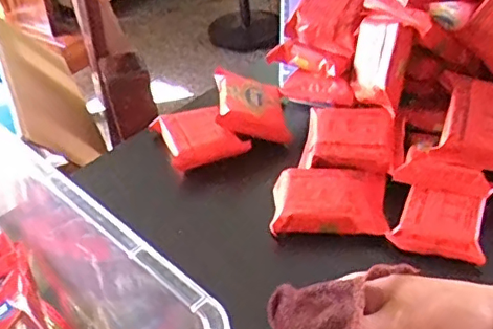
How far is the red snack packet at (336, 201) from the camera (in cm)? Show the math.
Edge pixels: (273, 199), (384, 199)
Real span ~ 9.0 cm
Apparent span = 384 - 273 = 111 px
Focal length ~ 590 px
Depth = focal length * real span / apparent span = 590 * 9.0 / 111 = 47.8 cm
